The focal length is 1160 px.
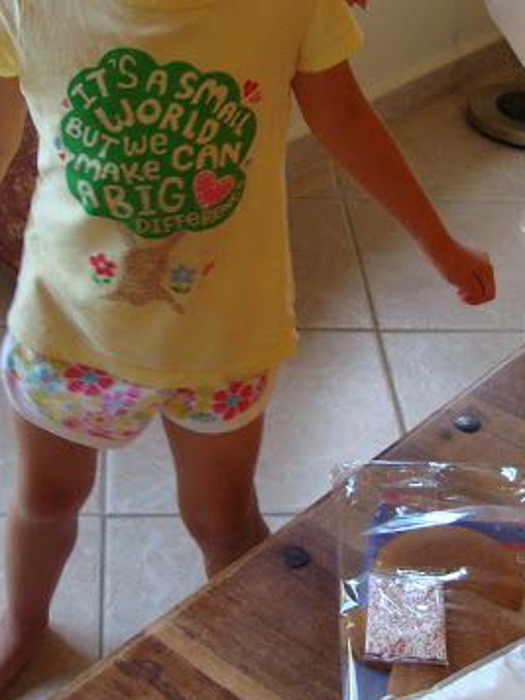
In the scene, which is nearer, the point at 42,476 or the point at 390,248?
the point at 42,476

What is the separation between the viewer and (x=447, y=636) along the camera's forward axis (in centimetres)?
75

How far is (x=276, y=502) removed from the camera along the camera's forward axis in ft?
4.79

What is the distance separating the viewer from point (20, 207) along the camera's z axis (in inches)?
64.4

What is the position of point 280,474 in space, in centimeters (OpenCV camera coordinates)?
(2, 16, 150)

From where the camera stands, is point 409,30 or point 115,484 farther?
point 409,30

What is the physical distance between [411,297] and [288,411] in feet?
1.18

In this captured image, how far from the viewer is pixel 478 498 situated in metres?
0.86

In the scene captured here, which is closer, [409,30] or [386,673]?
[386,673]

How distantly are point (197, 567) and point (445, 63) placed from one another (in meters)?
1.50

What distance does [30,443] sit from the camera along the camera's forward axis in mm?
1032

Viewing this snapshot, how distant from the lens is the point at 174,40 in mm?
826

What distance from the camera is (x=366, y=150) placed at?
3.13 ft

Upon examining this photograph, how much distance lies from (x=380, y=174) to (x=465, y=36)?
5.66 feet

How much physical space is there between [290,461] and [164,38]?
2.62ft

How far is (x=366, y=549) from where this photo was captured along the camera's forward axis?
82 centimetres

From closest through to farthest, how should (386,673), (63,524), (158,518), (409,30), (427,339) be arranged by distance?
(386,673)
(63,524)
(158,518)
(427,339)
(409,30)

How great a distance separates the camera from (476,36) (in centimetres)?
260

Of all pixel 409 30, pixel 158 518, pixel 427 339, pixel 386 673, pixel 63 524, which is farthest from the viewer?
pixel 409 30

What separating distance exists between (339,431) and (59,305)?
0.70 meters

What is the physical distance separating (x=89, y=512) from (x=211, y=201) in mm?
656

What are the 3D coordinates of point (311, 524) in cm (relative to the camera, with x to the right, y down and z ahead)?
(4, 13, 86)

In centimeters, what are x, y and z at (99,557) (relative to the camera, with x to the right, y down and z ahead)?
(-19, 24, 138)
